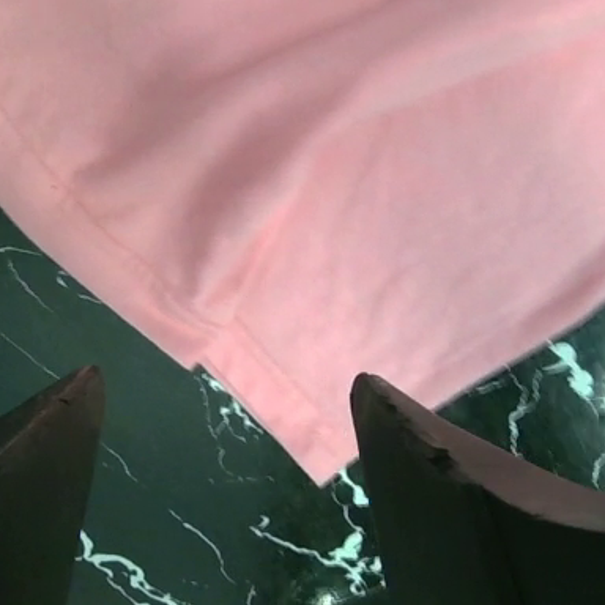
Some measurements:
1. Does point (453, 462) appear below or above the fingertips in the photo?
below
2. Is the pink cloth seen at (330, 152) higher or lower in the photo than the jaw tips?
higher
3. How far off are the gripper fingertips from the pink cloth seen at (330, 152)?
105 millimeters
